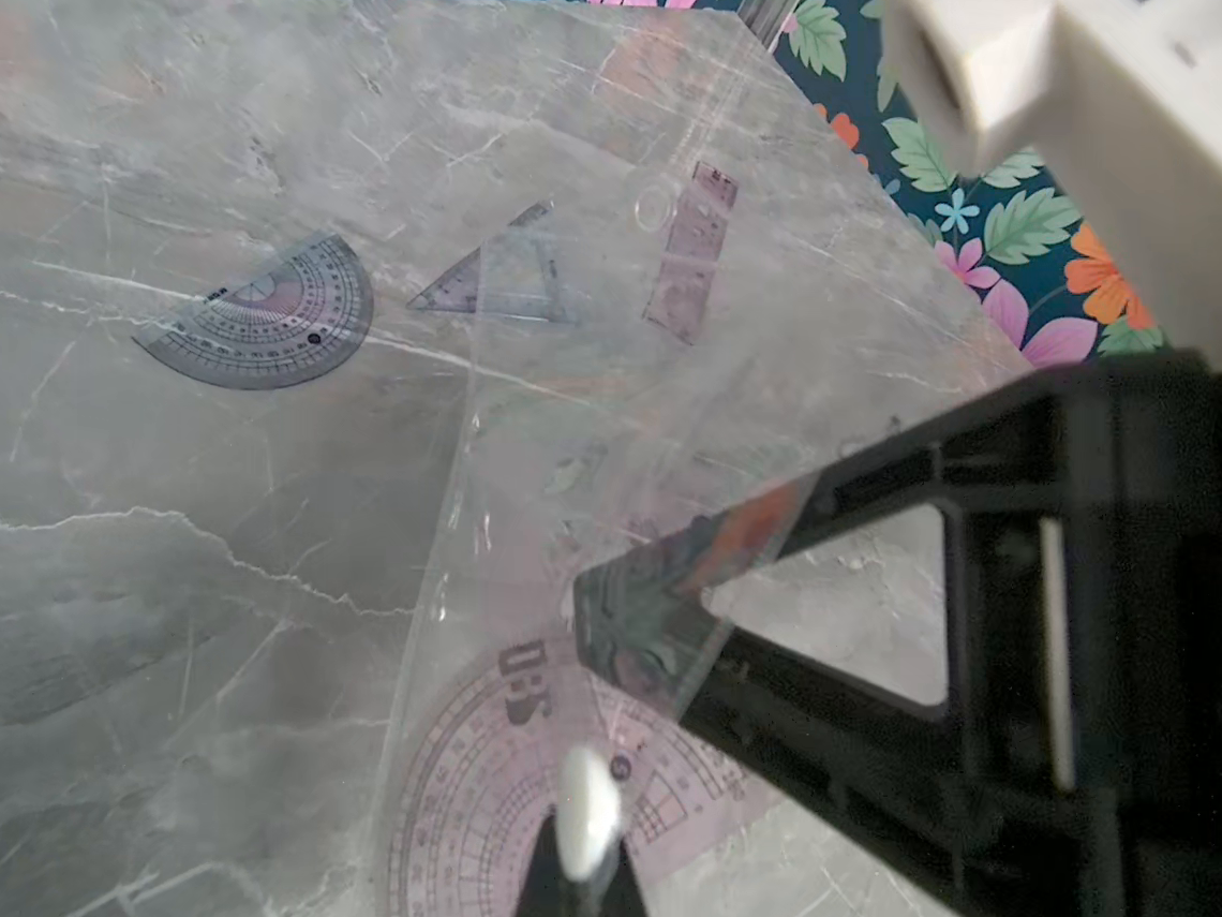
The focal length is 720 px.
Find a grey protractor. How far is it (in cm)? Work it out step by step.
Position in the image: (272, 334)
Edges: (186, 376), (366, 278)
Size in the image = √((366 − 186)² + (376 − 278)²) = 205 px
Real size ≈ 8.5 cm
Distance = focal length × real size / size in the image = 720 × 8.5 / 205 = 29.9 cm
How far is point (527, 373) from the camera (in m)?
0.335
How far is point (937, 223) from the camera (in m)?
0.615
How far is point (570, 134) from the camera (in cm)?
44.4
